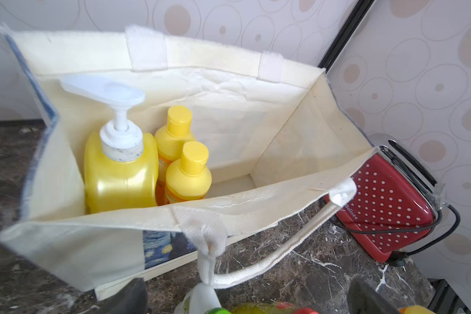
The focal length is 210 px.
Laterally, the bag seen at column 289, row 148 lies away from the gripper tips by 0.08 metres to the right.
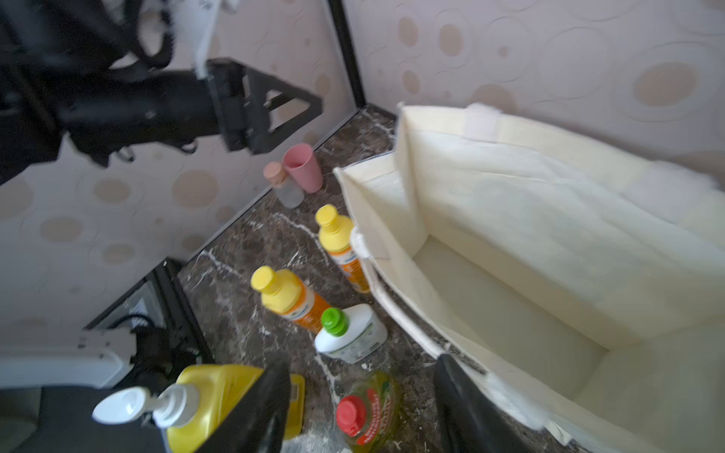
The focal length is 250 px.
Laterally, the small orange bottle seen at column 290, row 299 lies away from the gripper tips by 0.09 metres to the left.
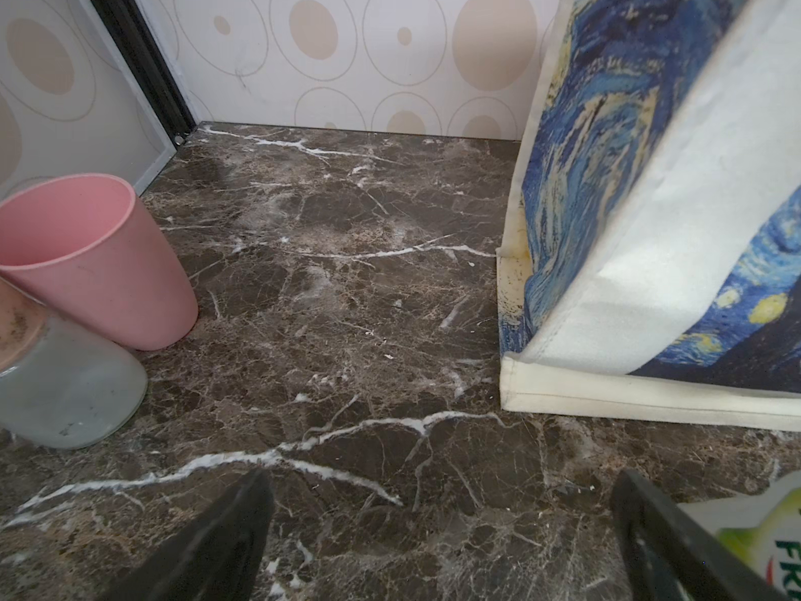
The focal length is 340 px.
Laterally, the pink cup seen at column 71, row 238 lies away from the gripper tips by 0.25 metres to the left.
